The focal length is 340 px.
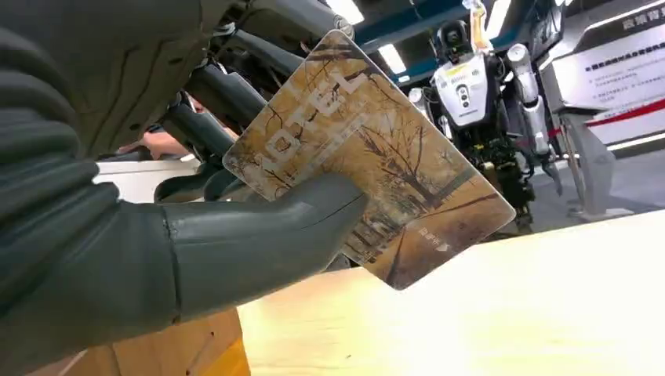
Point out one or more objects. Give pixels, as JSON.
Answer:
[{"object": "card", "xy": [368, 160]}]

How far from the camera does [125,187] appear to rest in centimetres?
46.2
